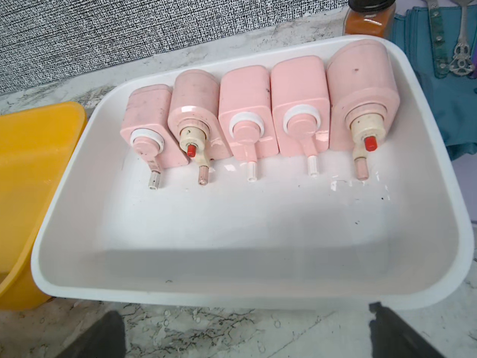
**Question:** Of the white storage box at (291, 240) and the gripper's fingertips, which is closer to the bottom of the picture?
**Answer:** The gripper's fingertips are nearer the bottom of the picture than the white storage box at (291, 240).

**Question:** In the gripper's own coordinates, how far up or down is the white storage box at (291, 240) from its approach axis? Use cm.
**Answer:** For the arm to point straight at the white storage box at (291, 240), its up/down shift in the gripper's own frame is 7.4 centimetres down.

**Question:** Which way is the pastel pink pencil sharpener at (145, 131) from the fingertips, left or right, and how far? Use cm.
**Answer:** 11.2 centimetres to the left to line up with the pastel pink pencil sharpener at (145, 131).

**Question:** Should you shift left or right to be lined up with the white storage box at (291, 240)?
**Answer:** My answer: right.

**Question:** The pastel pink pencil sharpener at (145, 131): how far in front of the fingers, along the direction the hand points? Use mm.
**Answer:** About 209 millimetres.

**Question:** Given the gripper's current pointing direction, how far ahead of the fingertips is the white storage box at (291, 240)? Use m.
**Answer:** The white storage box at (291, 240): 0.142 metres.

